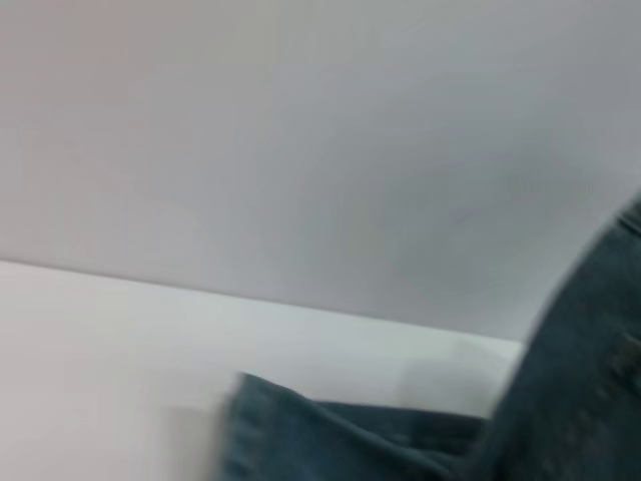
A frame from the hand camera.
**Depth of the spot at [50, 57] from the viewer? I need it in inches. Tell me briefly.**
Somewhere near 11.1 in.

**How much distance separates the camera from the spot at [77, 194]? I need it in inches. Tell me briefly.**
Maybe 12.8 in.

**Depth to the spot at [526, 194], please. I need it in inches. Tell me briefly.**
Close to 15.1 in.

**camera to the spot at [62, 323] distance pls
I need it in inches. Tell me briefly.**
Looks like 12.1 in.

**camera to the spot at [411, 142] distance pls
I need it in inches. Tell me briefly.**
About 13.5 in.

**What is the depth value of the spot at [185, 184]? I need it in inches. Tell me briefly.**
About 13.1 in from the camera.

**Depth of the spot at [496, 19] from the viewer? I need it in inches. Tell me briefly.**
The depth is 12.1 in.

